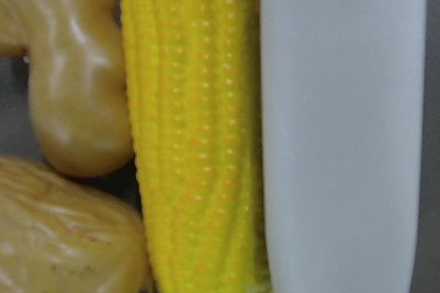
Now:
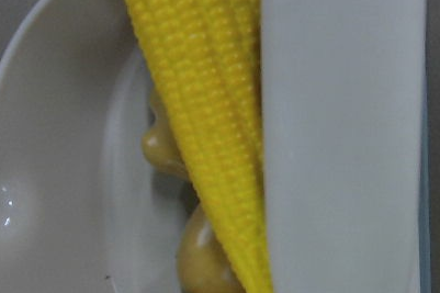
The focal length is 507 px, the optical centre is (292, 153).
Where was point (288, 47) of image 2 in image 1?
moved
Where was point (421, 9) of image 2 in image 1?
moved
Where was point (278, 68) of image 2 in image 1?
moved
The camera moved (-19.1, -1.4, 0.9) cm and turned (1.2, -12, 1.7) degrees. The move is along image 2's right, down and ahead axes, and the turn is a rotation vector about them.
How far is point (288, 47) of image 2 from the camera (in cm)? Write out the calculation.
Match in image 1: it moved, so can't triangulate
Estimated depth ≈ 11.4 cm
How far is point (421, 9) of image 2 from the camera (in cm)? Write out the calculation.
Match in image 1: it moved, so can't triangulate
Estimated depth ≈ 11.7 cm
